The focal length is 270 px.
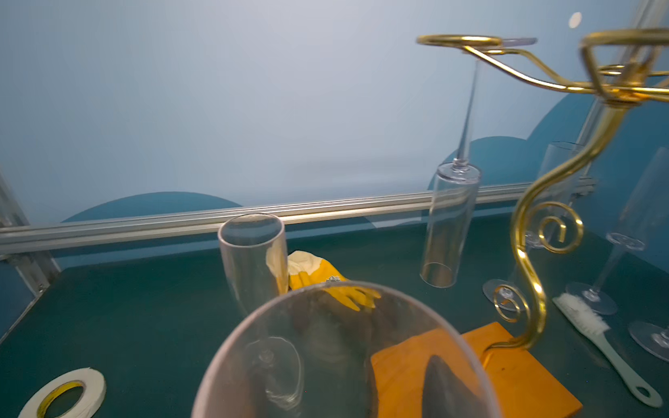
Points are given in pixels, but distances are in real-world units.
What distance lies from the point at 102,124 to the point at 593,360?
0.778 meters

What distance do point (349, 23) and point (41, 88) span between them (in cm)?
44.8

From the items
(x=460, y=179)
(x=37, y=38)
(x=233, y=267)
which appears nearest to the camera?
(x=233, y=267)

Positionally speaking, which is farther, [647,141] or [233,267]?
[647,141]

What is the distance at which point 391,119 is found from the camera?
538 millimetres

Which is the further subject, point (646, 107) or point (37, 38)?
point (646, 107)

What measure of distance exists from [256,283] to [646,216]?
20.47 inches

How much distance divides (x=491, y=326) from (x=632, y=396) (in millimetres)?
166

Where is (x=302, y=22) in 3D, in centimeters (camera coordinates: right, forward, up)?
(-4.9, 43.4, 26.5)

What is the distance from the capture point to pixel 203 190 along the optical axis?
50.5 cm

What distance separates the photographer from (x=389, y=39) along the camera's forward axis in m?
0.475

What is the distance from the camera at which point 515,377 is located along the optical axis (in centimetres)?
31.2

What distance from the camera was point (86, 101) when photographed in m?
0.410

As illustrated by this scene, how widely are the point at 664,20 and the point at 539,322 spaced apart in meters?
0.742

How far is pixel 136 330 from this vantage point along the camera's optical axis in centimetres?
38.9

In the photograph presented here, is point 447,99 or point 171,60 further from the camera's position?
point 447,99

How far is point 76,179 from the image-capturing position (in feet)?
1.467

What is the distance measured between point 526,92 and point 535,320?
0.553m

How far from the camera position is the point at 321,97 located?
488 mm

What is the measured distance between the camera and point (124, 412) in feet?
0.973

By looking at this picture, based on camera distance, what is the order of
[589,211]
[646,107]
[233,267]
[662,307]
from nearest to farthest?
[233,267] → [662,307] → [646,107] → [589,211]

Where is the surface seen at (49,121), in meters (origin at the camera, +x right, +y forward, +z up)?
(-0.411, 0.409, 0.119)

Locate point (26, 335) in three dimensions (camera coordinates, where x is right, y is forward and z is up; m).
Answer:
(-0.432, 0.379, -0.165)
